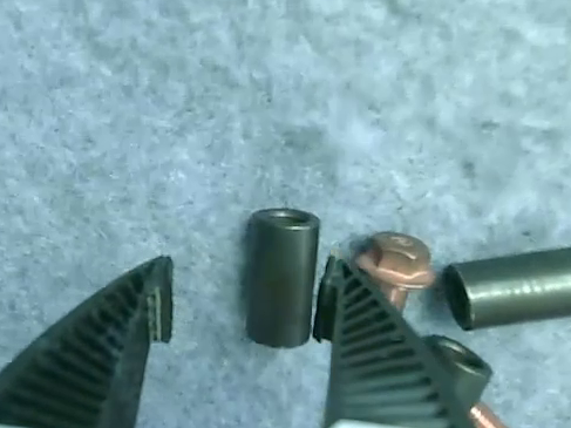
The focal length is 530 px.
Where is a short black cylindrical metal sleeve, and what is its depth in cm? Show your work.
Location: (284, 233)
Endpoints: (274, 346), (285, 208)
Span in pixels = √((285 - 274)² + (346 - 208)²) = 138 px
True span ≈ 3.6 cm
Depth = focal length × true span / span in pixels = 530 × 3.6 / 138 = 13.8 cm
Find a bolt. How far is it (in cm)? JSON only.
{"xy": [395, 259], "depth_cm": 13.3}
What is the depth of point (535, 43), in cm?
13.4
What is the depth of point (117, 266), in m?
0.15
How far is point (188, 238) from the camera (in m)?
0.15
